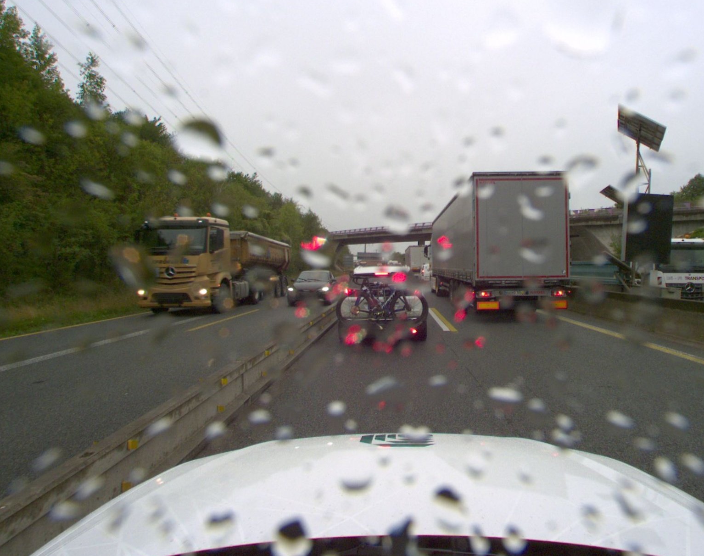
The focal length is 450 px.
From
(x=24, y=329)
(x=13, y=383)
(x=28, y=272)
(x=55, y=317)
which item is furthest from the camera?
(x=28, y=272)

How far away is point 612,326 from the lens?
1049 centimetres

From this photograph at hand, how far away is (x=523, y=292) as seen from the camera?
1134 centimetres

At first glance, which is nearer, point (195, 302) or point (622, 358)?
point (622, 358)

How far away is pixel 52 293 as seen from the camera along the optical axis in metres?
17.9

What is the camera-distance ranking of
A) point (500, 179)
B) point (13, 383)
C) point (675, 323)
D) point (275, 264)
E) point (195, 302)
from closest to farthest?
point (13, 383) → point (675, 323) → point (500, 179) → point (195, 302) → point (275, 264)

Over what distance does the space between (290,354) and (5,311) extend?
12.3 m

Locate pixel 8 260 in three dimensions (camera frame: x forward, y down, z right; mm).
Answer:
(14746, -547, -10440)

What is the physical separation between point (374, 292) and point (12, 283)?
14465mm

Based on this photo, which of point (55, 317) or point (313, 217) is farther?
point (313, 217)

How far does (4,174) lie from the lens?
16612 millimetres

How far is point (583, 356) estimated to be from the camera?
7.09 m

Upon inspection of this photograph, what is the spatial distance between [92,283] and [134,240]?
3.97 metres

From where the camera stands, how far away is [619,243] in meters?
10.5

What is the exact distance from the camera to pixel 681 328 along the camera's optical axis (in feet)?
28.7

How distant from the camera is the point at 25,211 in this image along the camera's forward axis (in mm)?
18248

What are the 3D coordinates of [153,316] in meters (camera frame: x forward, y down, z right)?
(15.55, 1.24, -6.47)

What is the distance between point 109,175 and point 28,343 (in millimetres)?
19390

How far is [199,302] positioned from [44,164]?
12.5m

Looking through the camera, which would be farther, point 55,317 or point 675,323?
point 55,317

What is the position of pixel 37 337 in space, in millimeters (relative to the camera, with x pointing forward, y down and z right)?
(10948, 1322, -7096)

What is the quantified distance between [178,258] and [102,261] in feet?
25.7

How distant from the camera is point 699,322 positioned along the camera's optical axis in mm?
8390
